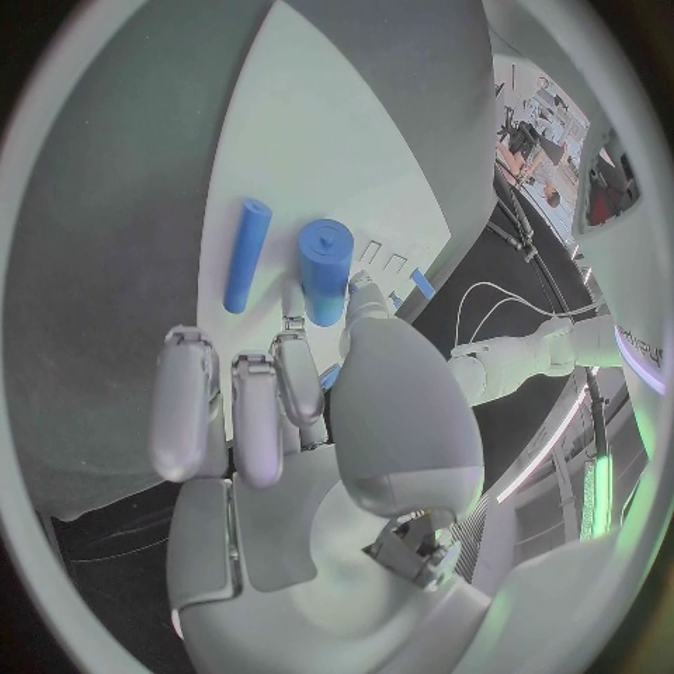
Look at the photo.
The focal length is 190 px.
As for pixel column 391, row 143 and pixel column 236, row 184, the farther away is pixel column 391, row 143.
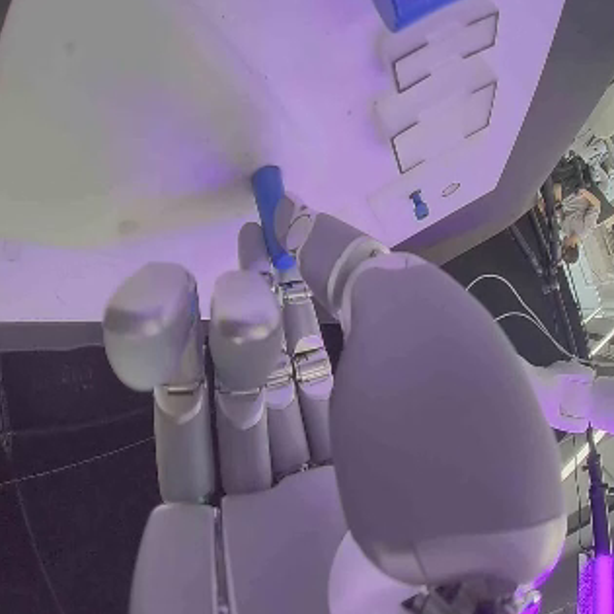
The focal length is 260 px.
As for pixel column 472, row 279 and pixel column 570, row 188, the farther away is pixel column 570, row 188.
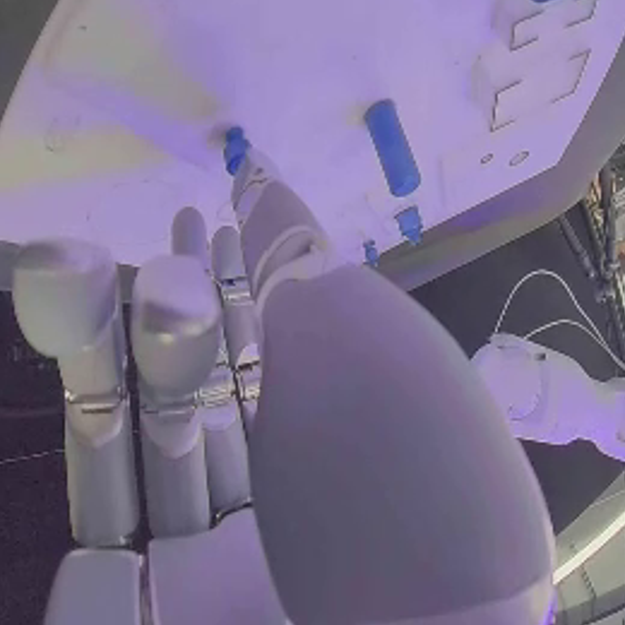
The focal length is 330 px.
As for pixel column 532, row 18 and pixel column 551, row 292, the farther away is pixel column 551, row 292.
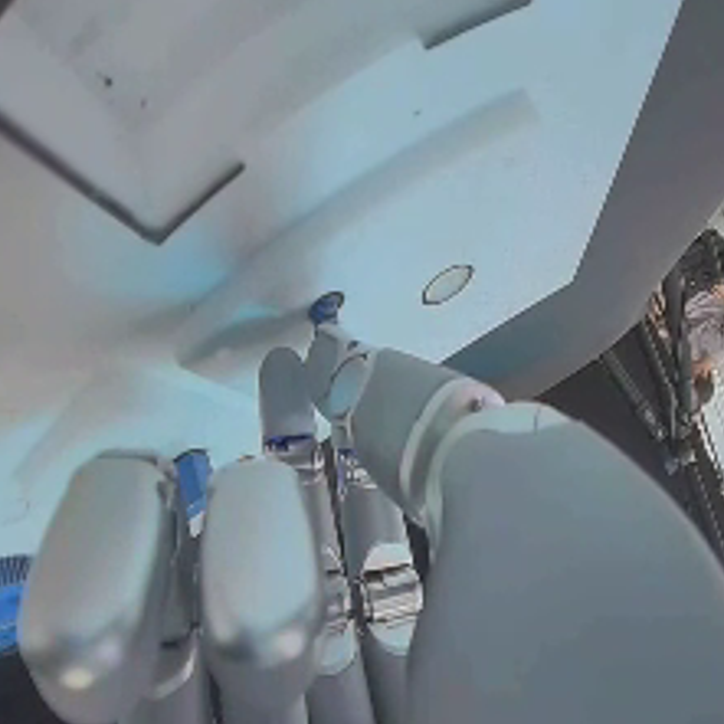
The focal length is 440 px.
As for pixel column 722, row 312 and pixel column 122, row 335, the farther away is pixel column 722, row 312.
